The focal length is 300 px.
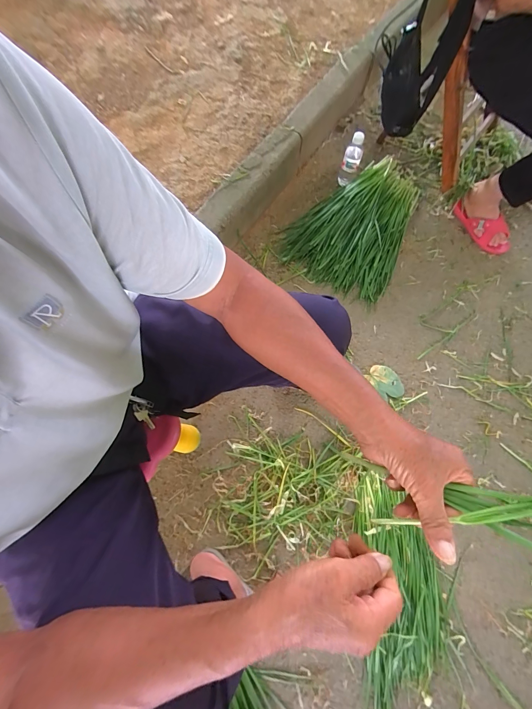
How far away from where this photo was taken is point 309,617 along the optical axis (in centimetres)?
24.5

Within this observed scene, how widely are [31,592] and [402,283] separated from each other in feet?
3.477

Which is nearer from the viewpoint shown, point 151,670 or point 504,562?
point 151,670

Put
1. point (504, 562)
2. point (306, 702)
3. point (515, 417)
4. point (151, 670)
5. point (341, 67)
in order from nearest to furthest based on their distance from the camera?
point (151, 670), point (306, 702), point (504, 562), point (515, 417), point (341, 67)

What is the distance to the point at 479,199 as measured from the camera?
0.984 metres

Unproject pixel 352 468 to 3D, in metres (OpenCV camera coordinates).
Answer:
(0.223, 0.294, 0.784)

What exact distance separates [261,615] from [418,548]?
2.111 ft

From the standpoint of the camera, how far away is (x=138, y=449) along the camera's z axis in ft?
1.622

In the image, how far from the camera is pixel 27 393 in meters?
0.255

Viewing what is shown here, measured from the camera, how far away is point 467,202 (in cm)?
100.7

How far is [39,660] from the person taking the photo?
256 millimetres

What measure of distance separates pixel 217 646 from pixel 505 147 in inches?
61.87

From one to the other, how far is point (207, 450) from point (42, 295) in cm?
65.0

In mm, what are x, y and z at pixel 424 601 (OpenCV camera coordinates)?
(358, 560, 691)

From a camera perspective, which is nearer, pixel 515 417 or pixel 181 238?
pixel 181 238

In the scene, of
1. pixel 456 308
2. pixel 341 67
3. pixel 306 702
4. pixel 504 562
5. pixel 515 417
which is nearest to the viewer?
pixel 306 702

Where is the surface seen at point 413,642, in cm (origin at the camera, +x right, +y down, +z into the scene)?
(32.3, 63.1, 66.7)

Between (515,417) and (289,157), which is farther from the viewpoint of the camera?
(289,157)

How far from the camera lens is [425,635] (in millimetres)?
667

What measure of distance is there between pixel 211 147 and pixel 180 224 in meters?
0.897

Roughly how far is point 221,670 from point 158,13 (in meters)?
1.866

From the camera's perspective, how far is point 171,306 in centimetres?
44.7

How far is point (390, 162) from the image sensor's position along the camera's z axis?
0.991m
